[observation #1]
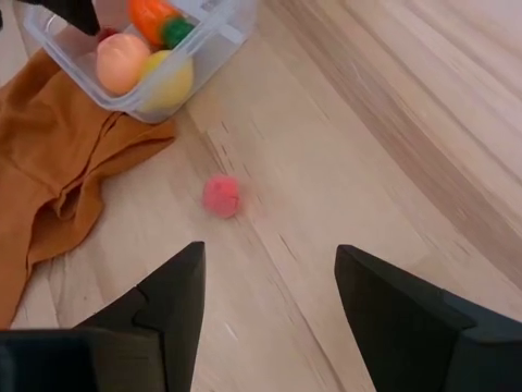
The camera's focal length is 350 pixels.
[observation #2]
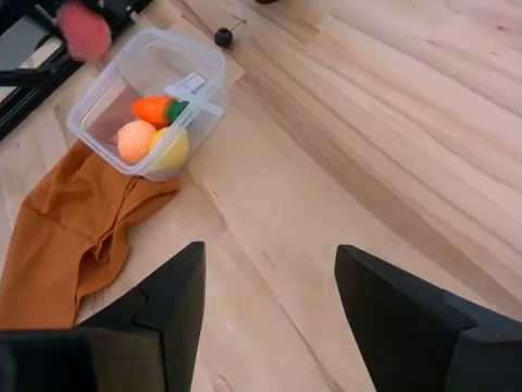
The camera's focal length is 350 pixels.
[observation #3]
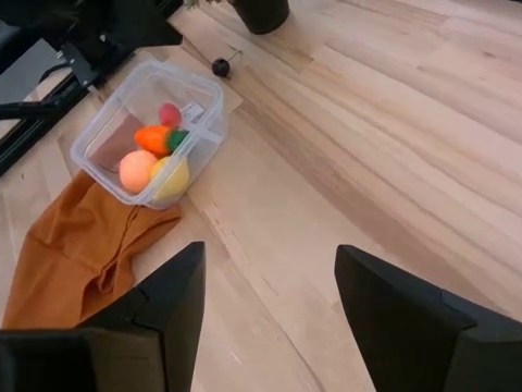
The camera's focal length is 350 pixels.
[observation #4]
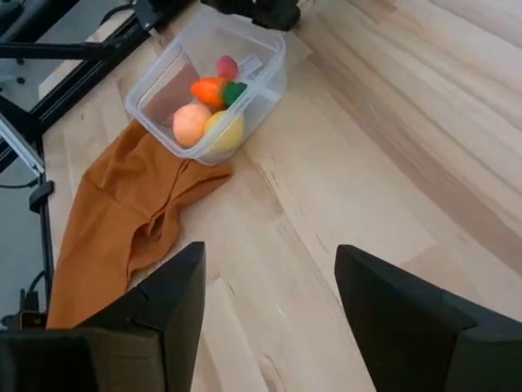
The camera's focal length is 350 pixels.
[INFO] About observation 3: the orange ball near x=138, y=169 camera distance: 415 mm.
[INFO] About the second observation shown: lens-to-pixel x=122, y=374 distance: 42 mm.
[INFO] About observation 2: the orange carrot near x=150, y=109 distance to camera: 429 mm.
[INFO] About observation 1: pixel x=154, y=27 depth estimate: 308 mm.
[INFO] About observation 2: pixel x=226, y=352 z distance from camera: 313 mm.
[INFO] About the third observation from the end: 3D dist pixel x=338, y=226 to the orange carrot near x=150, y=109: 266 mm.
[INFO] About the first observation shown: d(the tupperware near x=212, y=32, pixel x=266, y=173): 115 mm.
